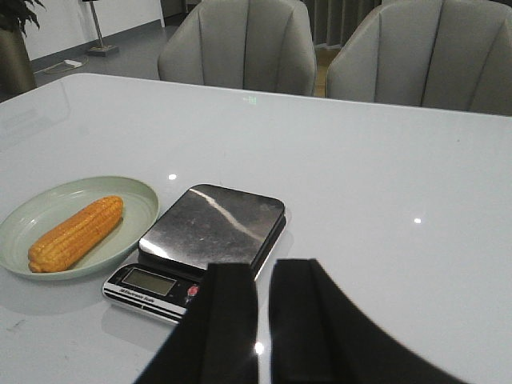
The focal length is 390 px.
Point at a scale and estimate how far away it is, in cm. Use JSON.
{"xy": [216, 224], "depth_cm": 46.3}
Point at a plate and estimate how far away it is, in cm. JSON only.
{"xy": [46, 210], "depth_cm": 54.9}
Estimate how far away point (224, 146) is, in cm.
71.6
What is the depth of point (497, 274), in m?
0.43
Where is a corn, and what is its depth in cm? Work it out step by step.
Position in the image: (66, 243)
Edges: (30, 268), (122, 207)
Span in the image = sqrt((122 - 30)**2 + (268 - 207)**2) = 110 px
Real span ~ 12.6 cm
Distance from the camera = focal length * real span / span in the image = 390 * 12.6 / 110 = 44.7 cm
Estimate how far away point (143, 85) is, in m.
1.02
